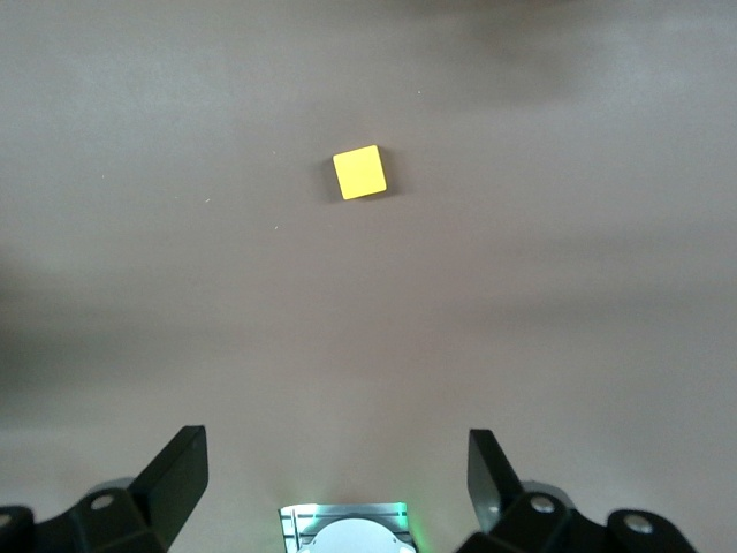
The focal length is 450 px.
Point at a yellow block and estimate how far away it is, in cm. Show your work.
Location: (359, 169)
Endpoints: (354, 150), (366, 195)
Span in pixels = sqrt((366 - 354)^2 + (195 - 150)^2) = 47 px
Actual span: about 5.0 cm
Depth = focal length * actual span / span in pixels = 450 * 5.0 / 47 = 47.9 cm
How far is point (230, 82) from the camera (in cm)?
50.9
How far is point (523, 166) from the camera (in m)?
0.529
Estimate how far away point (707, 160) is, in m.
0.522
